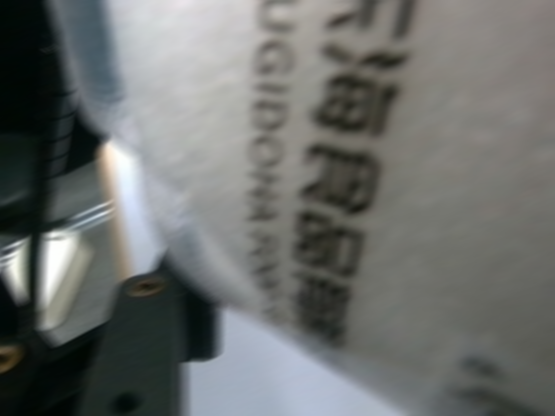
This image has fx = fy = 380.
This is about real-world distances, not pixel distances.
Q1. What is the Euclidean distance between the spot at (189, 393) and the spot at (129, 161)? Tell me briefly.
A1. About 0.196 meters apart.

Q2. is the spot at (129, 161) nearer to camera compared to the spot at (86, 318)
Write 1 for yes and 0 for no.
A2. 1

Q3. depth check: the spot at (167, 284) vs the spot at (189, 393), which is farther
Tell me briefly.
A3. That's the spot at (189, 393).

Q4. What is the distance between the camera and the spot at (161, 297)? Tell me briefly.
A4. 0.081 meters.

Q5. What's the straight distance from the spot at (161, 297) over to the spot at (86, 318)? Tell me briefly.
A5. Close to 1.070 meters.

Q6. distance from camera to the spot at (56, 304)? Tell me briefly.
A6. Looks like 0.963 meters.

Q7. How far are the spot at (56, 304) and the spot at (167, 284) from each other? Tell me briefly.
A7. Around 1.075 meters.

